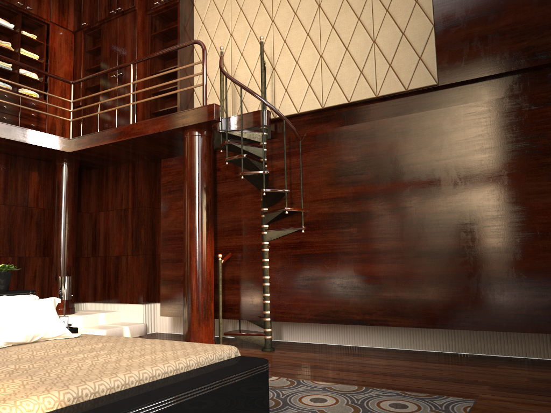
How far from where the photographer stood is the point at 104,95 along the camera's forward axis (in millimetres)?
6385

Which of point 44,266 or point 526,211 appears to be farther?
point 44,266

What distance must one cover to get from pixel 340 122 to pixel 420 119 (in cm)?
123

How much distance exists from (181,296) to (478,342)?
2978 millimetres

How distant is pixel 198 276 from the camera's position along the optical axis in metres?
4.64

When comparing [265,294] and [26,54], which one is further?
[26,54]

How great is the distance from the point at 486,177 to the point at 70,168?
4790mm

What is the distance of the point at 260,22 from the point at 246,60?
1.54 feet

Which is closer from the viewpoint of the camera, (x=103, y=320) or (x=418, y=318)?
(x=418, y=318)

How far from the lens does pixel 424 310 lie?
3851 millimetres

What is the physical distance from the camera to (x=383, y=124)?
418 centimetres

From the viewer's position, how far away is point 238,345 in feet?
16.2

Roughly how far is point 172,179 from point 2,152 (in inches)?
82.1

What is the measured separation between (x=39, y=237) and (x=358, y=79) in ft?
14.1

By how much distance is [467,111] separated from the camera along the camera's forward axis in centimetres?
383

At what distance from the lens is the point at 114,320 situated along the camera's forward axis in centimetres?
603

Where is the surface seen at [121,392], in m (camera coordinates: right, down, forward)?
(-0.60, 0.72, 1.85)

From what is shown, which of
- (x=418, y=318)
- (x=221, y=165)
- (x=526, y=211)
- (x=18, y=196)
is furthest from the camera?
(x=18, y=196)

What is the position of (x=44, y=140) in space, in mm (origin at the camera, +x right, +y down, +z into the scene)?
(-2621, -754, 5411)

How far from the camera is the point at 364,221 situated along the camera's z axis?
4.19 metres

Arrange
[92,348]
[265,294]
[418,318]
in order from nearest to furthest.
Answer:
[92,348] < [418,318] < [265,294]

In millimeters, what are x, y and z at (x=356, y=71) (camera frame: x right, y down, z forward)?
(845, -1413, 4981)

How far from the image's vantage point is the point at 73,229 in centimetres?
594
